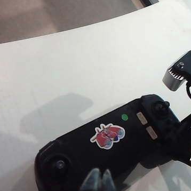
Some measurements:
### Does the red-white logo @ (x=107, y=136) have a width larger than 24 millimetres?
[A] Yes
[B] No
A

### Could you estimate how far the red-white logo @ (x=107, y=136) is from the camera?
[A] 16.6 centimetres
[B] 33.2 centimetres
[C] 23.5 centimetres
B

